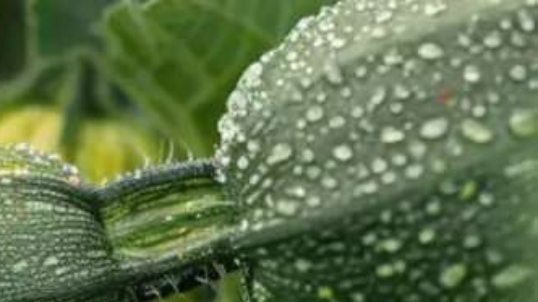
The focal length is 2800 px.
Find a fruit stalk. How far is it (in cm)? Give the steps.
Pixel: (169, 226)
Edge pixels: (123, 177), (211, 276)
Size in pixels = sqrt((211 - 123)^2 + (276 - 177)^2) = 132 px
True size ≈ 2.6 cm
Distance from the camera = focal length * true size / size in pixels = 2800 * 2.6 / 132 = 55.2 cm
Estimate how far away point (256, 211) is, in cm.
53.4
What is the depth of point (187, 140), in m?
0.626
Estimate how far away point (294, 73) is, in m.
0.531
